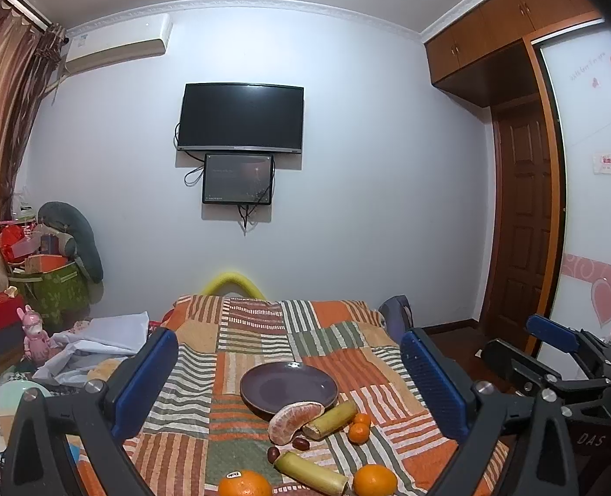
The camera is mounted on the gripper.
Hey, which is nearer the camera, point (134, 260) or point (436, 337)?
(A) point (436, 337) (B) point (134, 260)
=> B
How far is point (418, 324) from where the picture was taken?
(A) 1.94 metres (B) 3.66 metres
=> A
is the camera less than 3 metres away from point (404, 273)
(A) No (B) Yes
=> B
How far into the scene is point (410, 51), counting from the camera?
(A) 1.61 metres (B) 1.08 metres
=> A
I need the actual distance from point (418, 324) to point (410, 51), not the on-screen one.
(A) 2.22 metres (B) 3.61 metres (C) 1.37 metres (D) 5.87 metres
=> A
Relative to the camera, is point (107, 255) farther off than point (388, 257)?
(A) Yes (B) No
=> B
